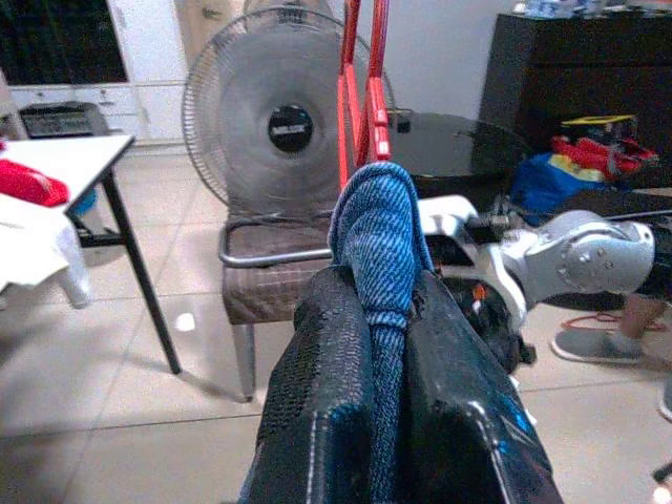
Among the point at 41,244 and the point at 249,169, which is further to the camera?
the point at 249,169

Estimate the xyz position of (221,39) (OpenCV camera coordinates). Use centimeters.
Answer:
(-23.4, -42.4, 84.1)

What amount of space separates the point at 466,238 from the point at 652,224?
16.4cm

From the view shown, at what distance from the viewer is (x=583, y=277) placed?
1.030 ft

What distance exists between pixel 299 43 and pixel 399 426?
2.946 ft

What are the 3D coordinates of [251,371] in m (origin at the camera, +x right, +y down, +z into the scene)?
(-0.230, 0.316, 1.120)

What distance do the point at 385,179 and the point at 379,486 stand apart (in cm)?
5.3

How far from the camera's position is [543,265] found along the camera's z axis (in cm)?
32.0

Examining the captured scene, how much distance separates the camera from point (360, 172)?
0.282 ft

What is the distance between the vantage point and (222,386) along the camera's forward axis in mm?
1181

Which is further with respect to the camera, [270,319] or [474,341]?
[270,319]

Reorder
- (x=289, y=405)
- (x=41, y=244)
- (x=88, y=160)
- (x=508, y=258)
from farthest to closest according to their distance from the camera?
(x=88, y=160) > (x=41, y=244) > (x=508, y=258) > (x=289, y=405)

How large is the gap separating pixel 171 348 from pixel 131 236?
357mm

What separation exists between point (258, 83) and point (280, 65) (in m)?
0.057

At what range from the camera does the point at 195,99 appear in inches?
34.59

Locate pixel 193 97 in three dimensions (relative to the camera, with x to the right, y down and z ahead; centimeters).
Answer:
(-30.2, -32.2, 87.9)

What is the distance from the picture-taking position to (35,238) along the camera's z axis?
545 mm

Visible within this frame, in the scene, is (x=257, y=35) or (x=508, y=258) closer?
(x=508, y=258)

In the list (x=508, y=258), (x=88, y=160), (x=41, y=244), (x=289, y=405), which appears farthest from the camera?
(x=88, y=160)

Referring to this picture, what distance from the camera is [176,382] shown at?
3.912ft

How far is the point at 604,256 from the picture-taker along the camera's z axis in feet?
1.003

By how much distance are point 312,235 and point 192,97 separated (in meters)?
0.428

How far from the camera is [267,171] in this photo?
94.2 cm
